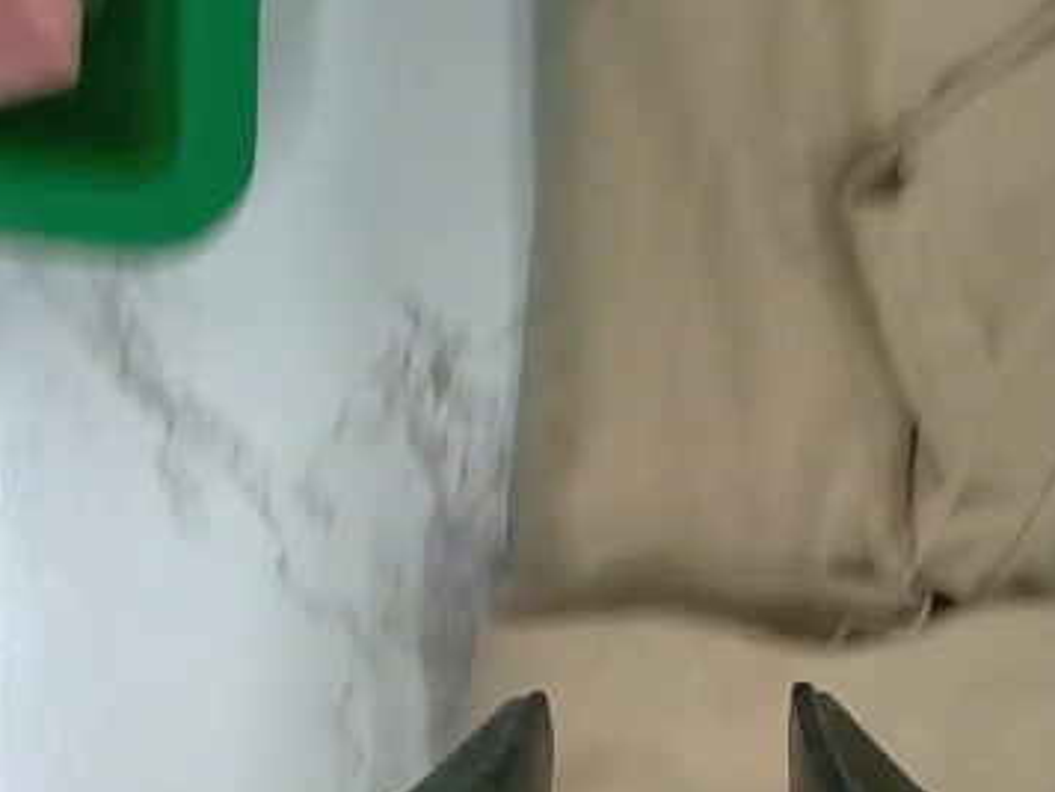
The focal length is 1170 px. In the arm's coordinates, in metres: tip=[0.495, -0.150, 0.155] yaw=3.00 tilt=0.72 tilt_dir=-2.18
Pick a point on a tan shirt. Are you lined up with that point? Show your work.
Tan shirt: pixel (899, 387)
Going straight down, the gripper lands at: (457, 514)
Gap right in the image ≈ 0.119 m
Gap up in the image ≈ 0.025 m
Image right, in the arm's axes = (cos(yaw), sin(yaw)) = (cos(3.00), sin(3.00)) = (-0.990, 0.141)
Image up, in the arm's axes = (-sin(yaw), cos(yaw)) = (-0.141, -0.990)
Move = gap right × image right + gap up × image up = 0.119 × (-0.990, 0.141) + 0.025 × (-0.141, -0.990) = (-0.121, -0.008) m
Goal = tip + move = (0.495, -0.150) + (-0.121, -0.008) = (0.374, -0.158) m
Distance to move = √((-0.121)² + (-0.008)²) = 0.121 m
Lined up (within 0.02 m)? 0.121 ≥ 0.02, so no
